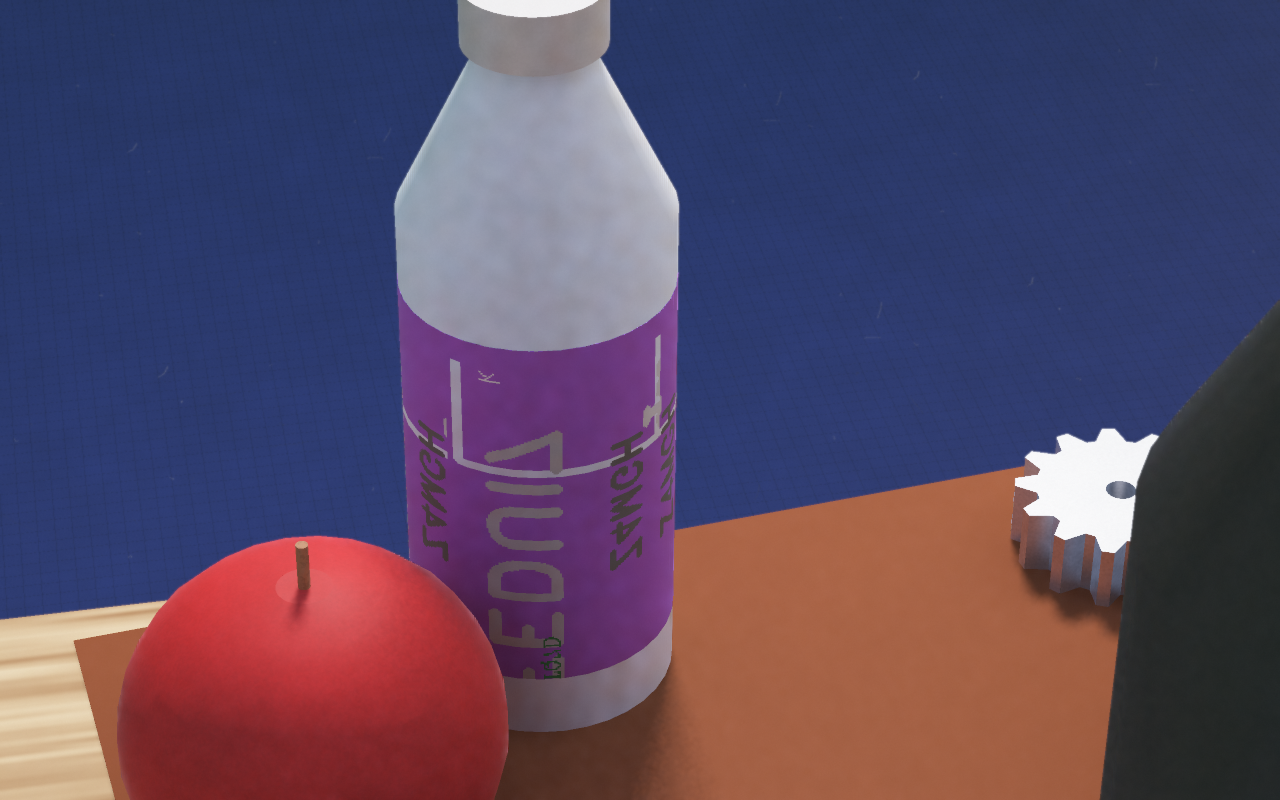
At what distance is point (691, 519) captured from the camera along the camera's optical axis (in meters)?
2.035

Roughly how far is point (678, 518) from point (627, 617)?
4.404ft

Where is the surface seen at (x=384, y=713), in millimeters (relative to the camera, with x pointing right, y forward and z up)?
(-49, 615, -60)

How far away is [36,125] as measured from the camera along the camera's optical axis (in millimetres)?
2439

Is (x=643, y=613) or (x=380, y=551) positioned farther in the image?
(x=643, y=613)

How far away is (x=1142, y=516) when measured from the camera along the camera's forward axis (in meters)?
0.379

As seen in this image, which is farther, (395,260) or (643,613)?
(395,260)

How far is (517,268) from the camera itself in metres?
0.637

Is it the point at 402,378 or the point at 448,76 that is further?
the point at 448,76

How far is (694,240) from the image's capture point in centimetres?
230.9

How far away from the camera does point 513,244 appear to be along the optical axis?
0.636 meters

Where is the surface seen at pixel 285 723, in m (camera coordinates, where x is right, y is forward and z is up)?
(-0.067, 0.611, -0.061)

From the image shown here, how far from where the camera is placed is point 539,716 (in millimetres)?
701

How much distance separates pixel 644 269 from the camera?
0.647m

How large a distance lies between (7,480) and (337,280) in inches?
12.13

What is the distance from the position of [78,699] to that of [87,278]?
1580 mm

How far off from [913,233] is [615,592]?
165.2cm
